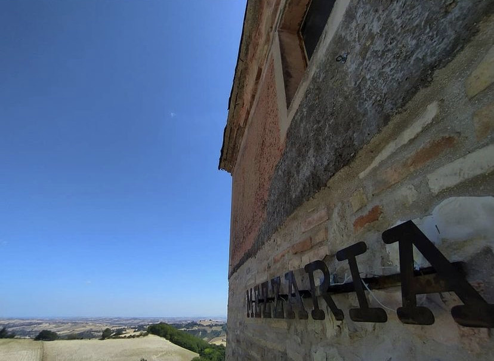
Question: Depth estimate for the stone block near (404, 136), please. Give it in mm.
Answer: roughly 753 millimeters

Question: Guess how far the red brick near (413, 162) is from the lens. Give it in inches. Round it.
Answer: roughly 29 inches

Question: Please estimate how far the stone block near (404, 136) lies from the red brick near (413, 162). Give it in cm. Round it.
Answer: roughly 7 centimeters

